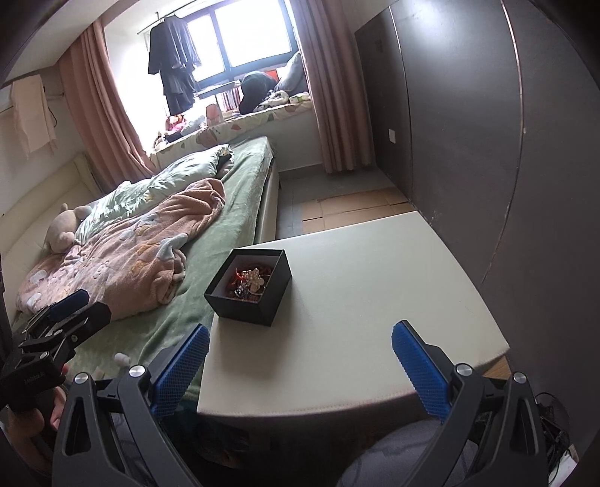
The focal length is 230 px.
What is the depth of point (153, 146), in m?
1.863
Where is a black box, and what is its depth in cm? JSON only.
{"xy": [261, 311], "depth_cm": 31.9}
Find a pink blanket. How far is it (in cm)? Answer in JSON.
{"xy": [132, 268], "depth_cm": 42.9}
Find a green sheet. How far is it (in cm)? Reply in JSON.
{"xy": [140, 335], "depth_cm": 37.7}
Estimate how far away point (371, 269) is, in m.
0.386
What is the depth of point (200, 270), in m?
0.502
